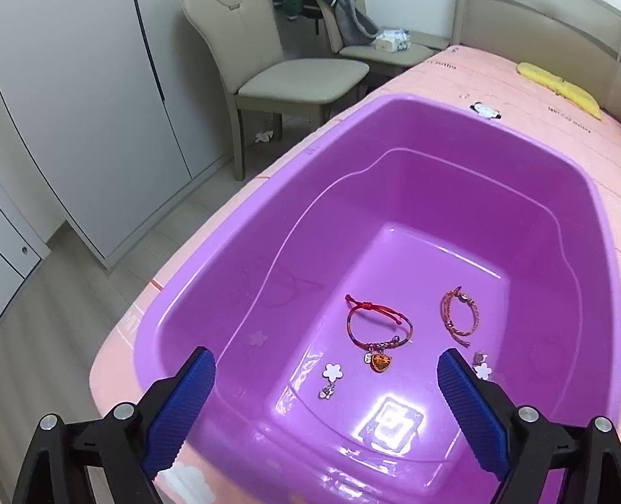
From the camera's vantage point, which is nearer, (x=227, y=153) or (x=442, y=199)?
(x=442, y=199)

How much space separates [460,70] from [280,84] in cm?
68.3

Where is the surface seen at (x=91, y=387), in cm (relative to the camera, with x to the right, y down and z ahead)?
(-30.6, 17.8, 29.8)

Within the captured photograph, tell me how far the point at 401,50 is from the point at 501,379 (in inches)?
52.99

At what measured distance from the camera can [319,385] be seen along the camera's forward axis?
28.0 cm

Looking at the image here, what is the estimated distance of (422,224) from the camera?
0.385 metres

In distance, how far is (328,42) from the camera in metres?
1.157

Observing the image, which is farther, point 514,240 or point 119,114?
point 119,114

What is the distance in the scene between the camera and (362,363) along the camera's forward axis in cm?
29.1

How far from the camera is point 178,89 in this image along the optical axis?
0.941 m

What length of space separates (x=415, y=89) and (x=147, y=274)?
1.117m

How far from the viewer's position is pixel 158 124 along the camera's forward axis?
3.134 feet

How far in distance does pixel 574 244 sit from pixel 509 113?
0.713 m

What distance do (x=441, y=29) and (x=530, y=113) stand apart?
1.118 meters

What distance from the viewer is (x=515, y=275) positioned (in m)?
0.320

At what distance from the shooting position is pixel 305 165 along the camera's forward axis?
0.674 feet

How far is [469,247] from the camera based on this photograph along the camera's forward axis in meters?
0.358

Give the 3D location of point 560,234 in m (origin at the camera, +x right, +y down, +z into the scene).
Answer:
(0.261, -0.023, 0.234)

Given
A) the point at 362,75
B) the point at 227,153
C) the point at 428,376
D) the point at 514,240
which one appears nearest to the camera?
the point at 428,376

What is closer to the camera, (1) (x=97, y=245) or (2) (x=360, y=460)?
(2) (x=360, y=460)

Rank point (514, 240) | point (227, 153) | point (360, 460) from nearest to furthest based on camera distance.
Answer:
point (360, 460) → point (514, 240) → point (227, 153)

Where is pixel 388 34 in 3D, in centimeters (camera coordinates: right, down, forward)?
(31.9, -95.2, 101.8)

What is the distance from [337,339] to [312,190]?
0.547 feet
